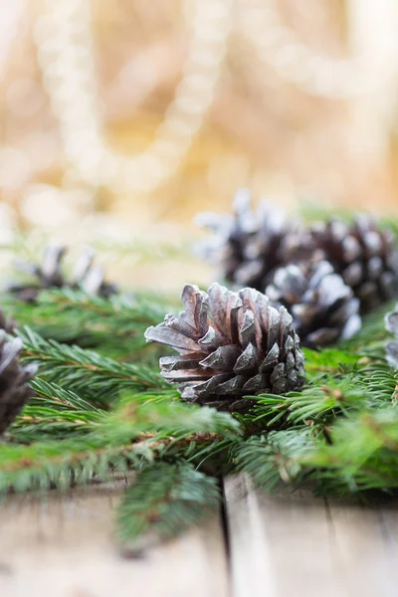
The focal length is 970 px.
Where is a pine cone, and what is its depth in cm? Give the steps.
Pixel: (229, 347)
Opposite edges: (147, 331), (302, 361)
Span in the image = sqrt((302 - 147)^2 + (361 - 331)^2) = 158 px
Actual span ≈ 5.1 cm
Depth = focal length * actual span / span in the image = 970 * 5.1 / 158 = 31.3 cm
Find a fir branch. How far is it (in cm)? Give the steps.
Pixel: (88, 369)
Opposite edges: (26, 351), (165, 387)
Span in the image = sqrt((165 - 26)^2 + (387 - 351)^2) = 144 px
Actual span ≈ 5.2 cm
Depth = focal length * actual span / span in the image = 970 * 5.2 / 144 = 35.0 cm
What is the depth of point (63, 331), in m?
0.42
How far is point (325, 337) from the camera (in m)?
0.39
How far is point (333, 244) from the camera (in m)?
0.45
